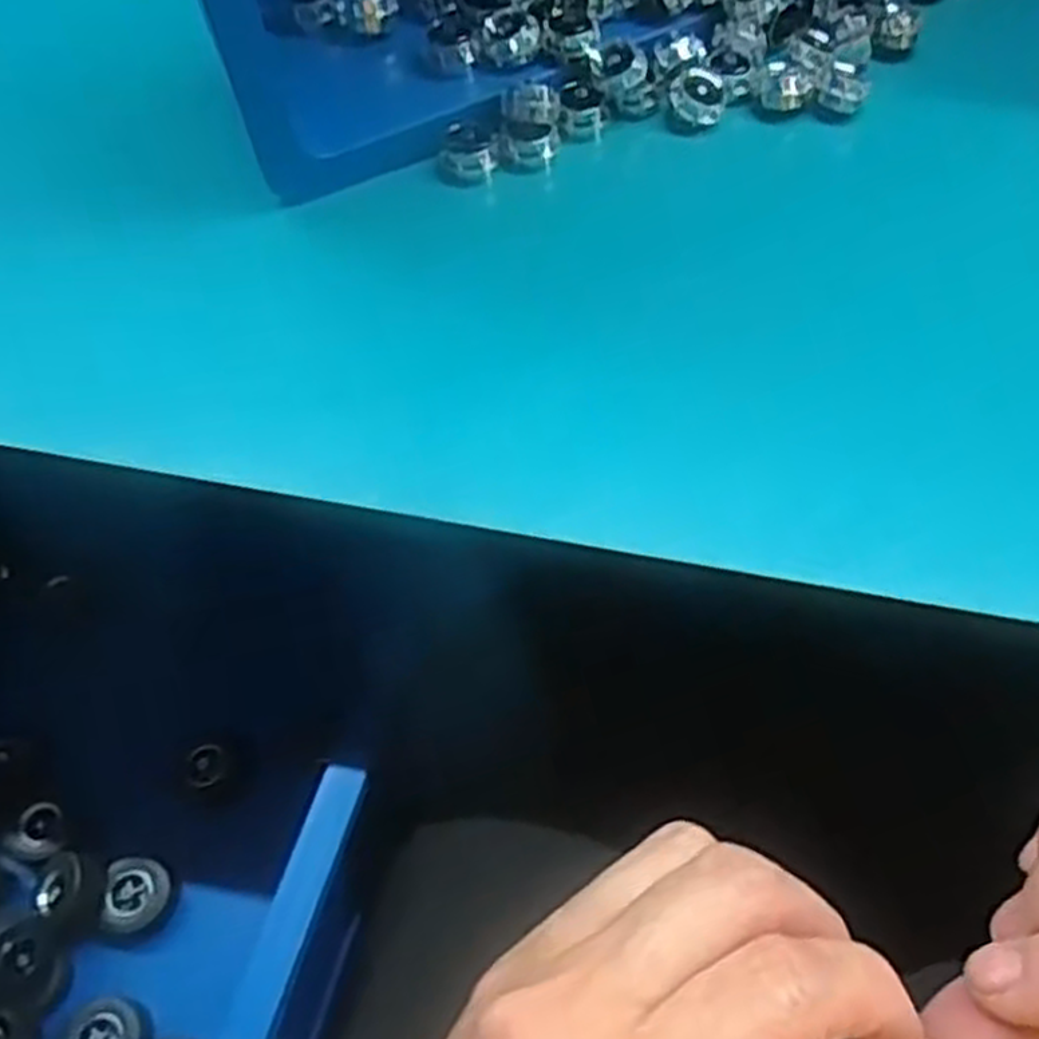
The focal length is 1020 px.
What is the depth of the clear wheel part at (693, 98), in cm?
46.4
